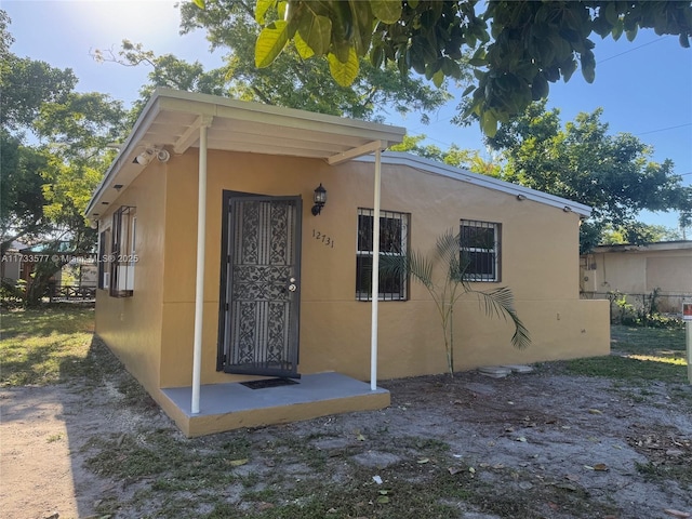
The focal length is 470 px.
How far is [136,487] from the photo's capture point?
3.14m

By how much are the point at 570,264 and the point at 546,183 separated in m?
8.28

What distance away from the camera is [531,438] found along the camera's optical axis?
4273 millimetres

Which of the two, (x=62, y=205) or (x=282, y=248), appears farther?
(x=62, y=205)

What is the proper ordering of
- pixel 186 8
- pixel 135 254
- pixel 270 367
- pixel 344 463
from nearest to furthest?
pixel 344 463, pixel 270 367, pixel 135 254, pixel 186 8

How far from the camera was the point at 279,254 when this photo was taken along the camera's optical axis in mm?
5594

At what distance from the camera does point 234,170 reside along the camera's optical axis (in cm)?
543

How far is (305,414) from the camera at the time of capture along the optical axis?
15.0ft

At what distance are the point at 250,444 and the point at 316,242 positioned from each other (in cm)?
276

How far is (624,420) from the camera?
4.93 meters

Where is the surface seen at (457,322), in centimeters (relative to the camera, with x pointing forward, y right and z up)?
(717, 172, -97)

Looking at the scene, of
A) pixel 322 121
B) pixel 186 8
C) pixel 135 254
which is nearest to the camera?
pixel 322 121

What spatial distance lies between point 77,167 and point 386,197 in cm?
1535

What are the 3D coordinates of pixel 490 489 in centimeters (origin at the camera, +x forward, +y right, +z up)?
(316, 98, -156)

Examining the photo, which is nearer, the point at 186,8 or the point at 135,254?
the point at 135,254

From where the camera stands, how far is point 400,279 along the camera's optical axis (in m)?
6.78

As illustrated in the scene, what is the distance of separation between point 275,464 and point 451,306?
13.2 feet

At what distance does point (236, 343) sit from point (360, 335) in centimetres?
170

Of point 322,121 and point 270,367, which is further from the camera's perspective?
point 270,367

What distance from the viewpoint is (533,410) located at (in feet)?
17.2

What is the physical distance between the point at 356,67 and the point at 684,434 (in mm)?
4764

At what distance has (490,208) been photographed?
25.1ft

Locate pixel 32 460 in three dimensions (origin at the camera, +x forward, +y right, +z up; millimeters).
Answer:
(3615, -2431, -1558)
